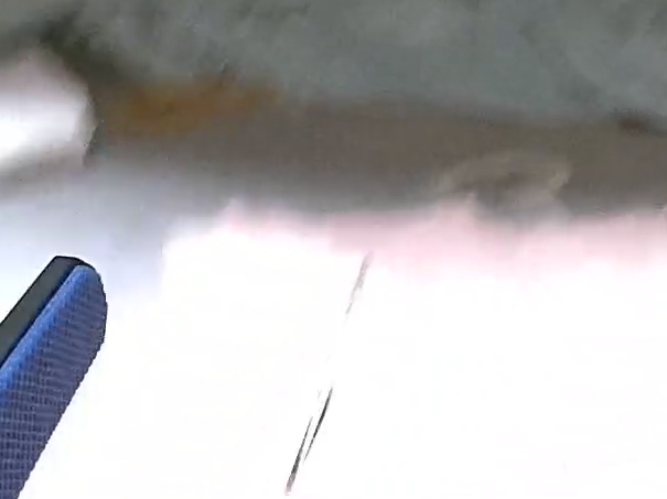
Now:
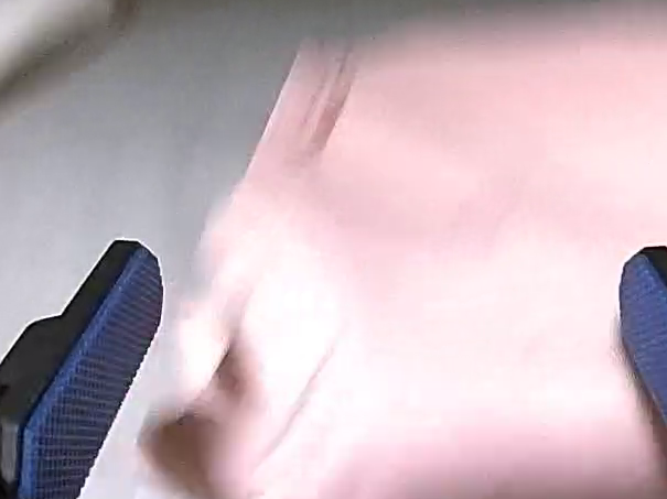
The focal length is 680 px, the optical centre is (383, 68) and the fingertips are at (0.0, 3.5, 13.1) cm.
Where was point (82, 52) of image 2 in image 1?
[53, 179]
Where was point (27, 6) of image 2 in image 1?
[26, 123]
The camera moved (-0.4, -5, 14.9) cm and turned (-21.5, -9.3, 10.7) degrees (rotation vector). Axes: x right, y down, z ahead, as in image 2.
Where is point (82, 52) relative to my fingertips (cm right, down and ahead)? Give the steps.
Match in image 1: (53, 179)
Lens distortion: too large to triangulate
Estimated depth ≈ 30.6 cm
Right of the camera ≈ -14.6 cm
Down from the camera ≈ -0.8 cm
From the fingertips = (right, down, depth) - fingertips = (-14.6, -0.8, 30.6) - (0.0, 3.5, 13.1) = (-14.6, -4.3, 17.5) cm
Would the fingertips close on that exact spot? no
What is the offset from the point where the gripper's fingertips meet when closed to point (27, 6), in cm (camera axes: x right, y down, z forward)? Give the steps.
Match in image 1: (26, 123)
Lens distortion: large, but it has little effect on this depth
Without the rotation = (26, 123) rotated by (21.5, 9.3, -10.7) degrees = (143, -78)
Parallax in x = 143 - 27 = 116 px
Pixels from centre = 143 - 383 = -240 px
Depth = (focal length · move right - pixels from centre · move ahead) / parallax = (680 · (-0.4) - (-240) · 14.9) / 116 = (-272 - (-3576)) / 116 = 3304 / 116 = 28.5 cm
Right of the camera ≈ -16.6 cm
Down from the camera ≈ -2.9 cm
From the fingertips = (right, down, depth) - fingertips = (-16.6, -2.9, 28.5) - (0.0, 3.5, 13.1) = (-16.6, -6.4, 15.4) cm
Would the fingertips close on that exact spot? no
